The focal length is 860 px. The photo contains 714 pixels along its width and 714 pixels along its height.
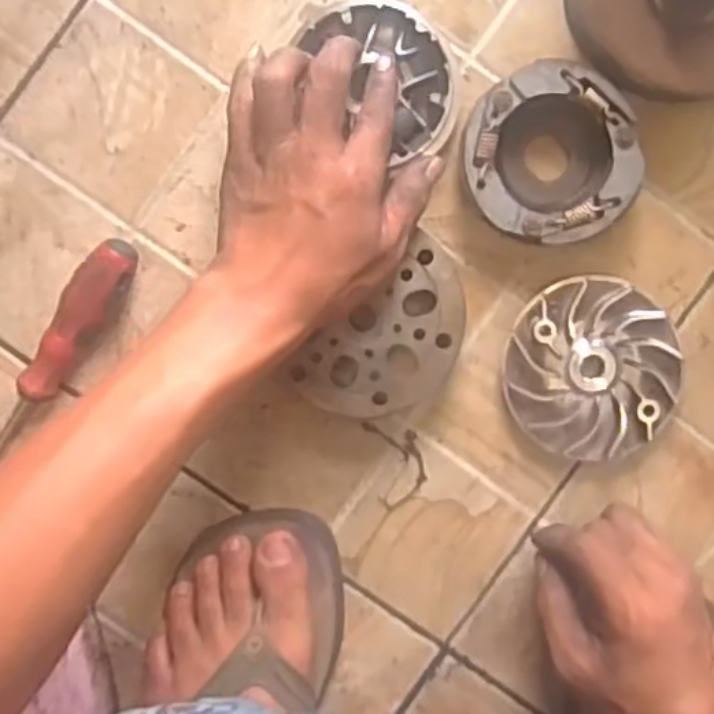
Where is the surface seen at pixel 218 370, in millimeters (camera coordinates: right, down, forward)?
(-63, 5, 416)

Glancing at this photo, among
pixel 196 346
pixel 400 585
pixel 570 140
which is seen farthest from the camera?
pixel 400 585

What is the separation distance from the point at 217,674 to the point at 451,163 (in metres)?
0.32

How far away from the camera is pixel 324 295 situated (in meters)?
0.44

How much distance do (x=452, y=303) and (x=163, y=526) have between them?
22.2cm

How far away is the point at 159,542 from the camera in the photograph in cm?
55.4

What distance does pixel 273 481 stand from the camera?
0.55m

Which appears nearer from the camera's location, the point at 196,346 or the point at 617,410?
the point at 196,346

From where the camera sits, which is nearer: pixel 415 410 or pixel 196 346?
pixel 196 346

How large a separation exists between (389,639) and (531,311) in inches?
8.74

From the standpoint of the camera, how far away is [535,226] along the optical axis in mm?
487

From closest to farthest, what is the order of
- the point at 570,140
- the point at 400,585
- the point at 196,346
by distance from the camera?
the point at 196,346
the point at 570,140
the point at 400,585

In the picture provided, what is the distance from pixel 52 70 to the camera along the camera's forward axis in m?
0.51

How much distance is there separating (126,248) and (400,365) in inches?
6.71

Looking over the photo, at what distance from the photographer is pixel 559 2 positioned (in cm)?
49.4

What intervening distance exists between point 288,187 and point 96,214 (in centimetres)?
14.7

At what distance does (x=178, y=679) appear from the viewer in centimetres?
53.0

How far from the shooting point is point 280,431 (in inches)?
21.34

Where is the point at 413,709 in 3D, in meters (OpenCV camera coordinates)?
(0.038, 0.216, 0.566)

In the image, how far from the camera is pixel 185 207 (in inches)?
20.63

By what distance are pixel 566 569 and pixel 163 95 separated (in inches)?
14.08

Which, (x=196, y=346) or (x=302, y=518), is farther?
(x=302, y=518)

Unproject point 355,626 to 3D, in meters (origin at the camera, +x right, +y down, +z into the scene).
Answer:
(0.002, 0.164, 0.561)
